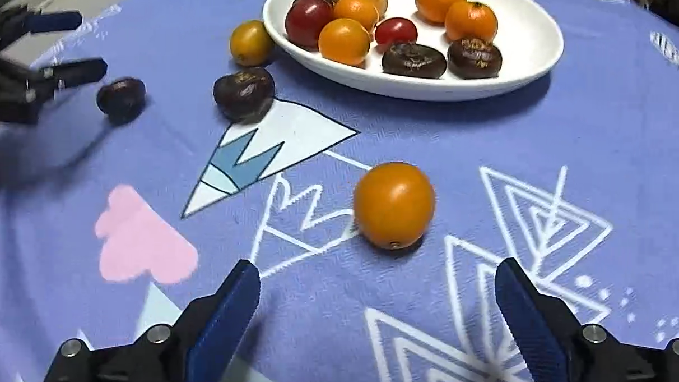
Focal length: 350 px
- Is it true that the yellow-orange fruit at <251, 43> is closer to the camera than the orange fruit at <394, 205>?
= no
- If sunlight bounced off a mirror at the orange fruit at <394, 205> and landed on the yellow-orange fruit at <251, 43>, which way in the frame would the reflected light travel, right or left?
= left
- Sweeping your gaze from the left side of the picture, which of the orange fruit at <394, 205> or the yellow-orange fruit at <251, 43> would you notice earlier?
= the yellow-orange fruit
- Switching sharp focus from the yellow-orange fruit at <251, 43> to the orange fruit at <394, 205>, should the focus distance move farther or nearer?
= nearer
